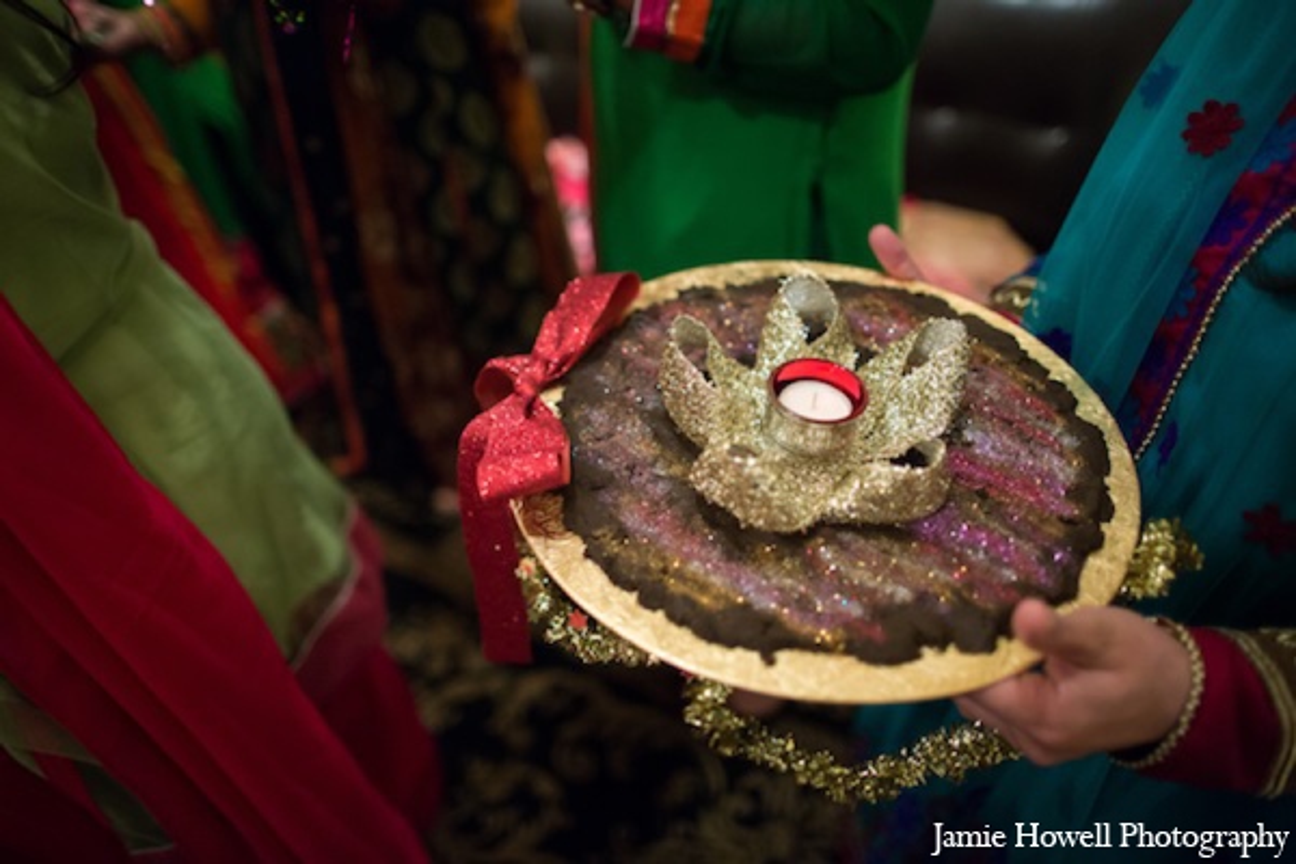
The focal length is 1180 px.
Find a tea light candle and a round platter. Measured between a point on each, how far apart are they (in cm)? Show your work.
Tea light candle: at (813, 407), depth ≈ 61.5 cm
Round platter: at (826, 664), depth ≈ 53.9 cm
Offset across the image ≈ 11.9 cm
Depth offset = 61.5 − 53.9 = 7.6 cm
Distance = √(offset across the image² + depth offset²) = √(11.9² + 7.6²) = 14.1 cm
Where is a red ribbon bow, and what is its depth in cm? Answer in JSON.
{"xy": [523, 450], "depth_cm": 59.1}
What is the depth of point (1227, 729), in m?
0.571
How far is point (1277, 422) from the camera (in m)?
0.615
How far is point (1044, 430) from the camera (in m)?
0.637
